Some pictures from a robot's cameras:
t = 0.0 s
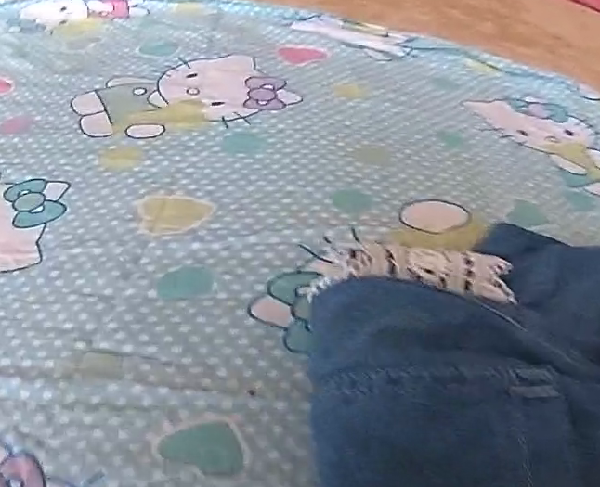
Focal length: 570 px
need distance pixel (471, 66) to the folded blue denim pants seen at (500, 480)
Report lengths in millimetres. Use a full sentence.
The estimated distance from the folded blue denim pants seen at (500, 480) to pixel (471, 66) is 362 mm.
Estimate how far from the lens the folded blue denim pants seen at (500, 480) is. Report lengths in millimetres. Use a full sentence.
Relative to the camera, the folded blue denim pants seen at (500, 480) sit at a depth of 134 mm.
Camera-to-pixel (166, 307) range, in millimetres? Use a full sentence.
Along the camera's viewing axis, pixel (166, 307) is 222 mm out.
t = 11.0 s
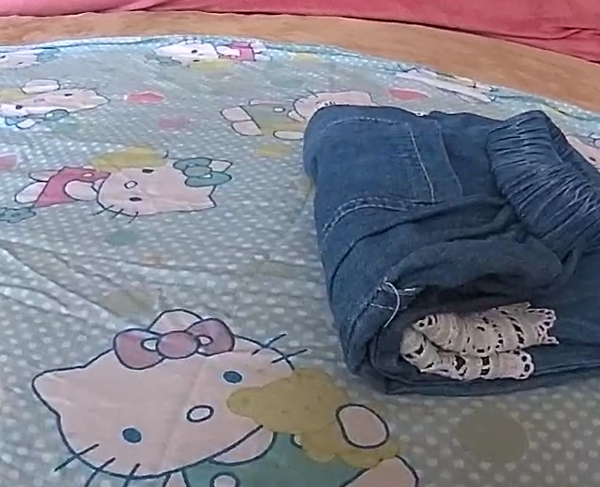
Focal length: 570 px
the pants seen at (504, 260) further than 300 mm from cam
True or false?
false
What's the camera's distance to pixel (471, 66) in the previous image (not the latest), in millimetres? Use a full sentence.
The distance from the camera to pixel (471, 66) in the previous image (not the latest) comes out to 422 mm.
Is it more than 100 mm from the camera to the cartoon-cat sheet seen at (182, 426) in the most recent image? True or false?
true
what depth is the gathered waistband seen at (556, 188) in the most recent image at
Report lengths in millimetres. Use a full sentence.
Measured from the camera, the gathered waistband seen at (556, 188) in the most recent image is 212 mm away.
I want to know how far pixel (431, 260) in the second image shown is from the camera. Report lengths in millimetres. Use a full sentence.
Pixel (431, 260) in the second image shown sits 179 mm from the camera.
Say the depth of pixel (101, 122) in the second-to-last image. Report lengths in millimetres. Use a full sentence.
Seen from the camera, pixel (101, 122) in the second-to-last image lies at a depth of 314 mm.
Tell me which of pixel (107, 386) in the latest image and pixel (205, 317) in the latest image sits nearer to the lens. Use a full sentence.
Between pixel (107, 386) in the latest image and pixel (205, 317) in the latest image, the one more in the foreground is pixel (107, 386) in the latest image.
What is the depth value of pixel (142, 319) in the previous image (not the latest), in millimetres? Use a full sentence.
The distance from the camera to pixel (142, 319) in the previous image (not the latest) is 216 mm.
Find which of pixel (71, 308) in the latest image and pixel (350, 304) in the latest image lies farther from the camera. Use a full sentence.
Between pixel (71, 308) in the latest image and pixel (350, 304) in the latest image, the more distant from the lens is pixel (71, 308) in the latest image.
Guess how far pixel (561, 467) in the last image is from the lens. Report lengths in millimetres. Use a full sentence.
The distance between the lens and pixel (561, 467) in the last image is 172 mm.
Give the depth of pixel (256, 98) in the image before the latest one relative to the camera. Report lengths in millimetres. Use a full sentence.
Looking through the camera, pixel (256, 98) in the image before the latest one is about 342 mm away.
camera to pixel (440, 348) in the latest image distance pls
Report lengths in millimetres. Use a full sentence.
Pixel (440, 348) in the latest image lies at roughly 199 mm from the camera.
